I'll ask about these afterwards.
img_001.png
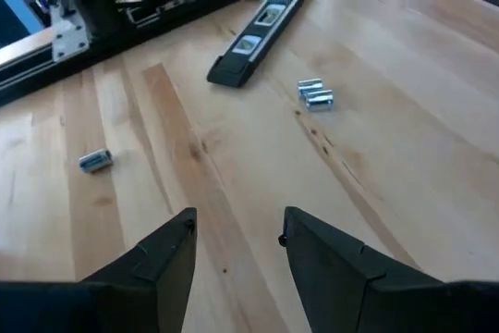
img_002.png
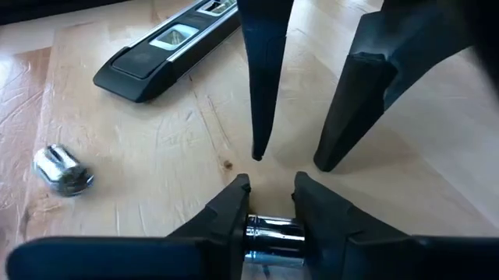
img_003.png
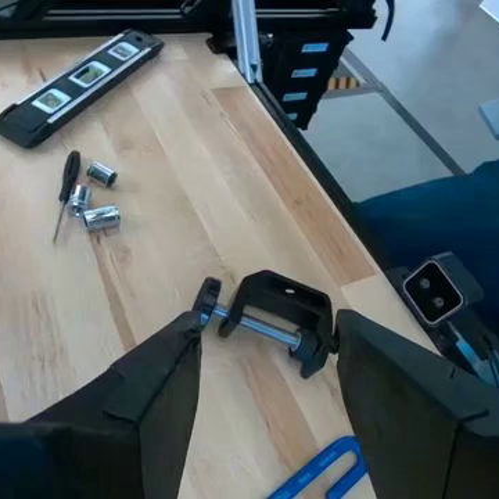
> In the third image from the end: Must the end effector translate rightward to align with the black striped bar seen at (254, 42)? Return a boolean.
true
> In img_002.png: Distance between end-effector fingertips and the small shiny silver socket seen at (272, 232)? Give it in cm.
My estimate: 2.8 centimeters.
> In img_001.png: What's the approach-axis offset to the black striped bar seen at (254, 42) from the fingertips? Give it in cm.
Looks like 25.3 centimeters.
